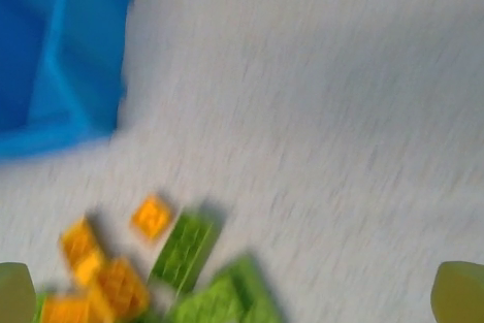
- Compared with the jaws, is the light green lego at x=195, y=233 on the left or the right?
Options: right | left
- left
- What's the distance from my viewpoint to the light green lego at x=195, y=233?
Options: 33 cm | 54 cm | 21 cm
- 33 cm
